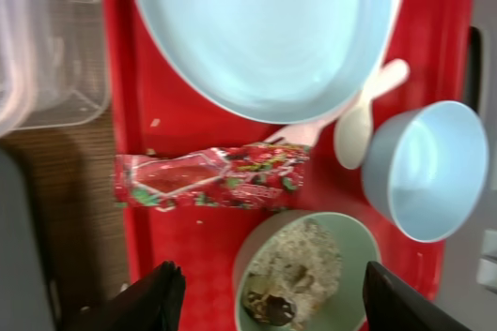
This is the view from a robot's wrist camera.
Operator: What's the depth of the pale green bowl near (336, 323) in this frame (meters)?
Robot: 0.249 m
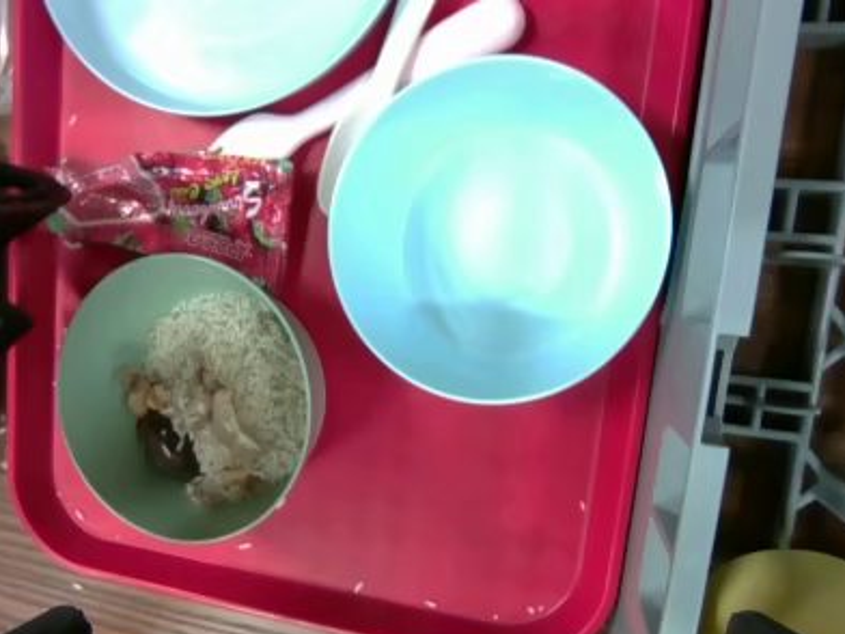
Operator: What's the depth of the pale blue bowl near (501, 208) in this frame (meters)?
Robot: 0.285 m
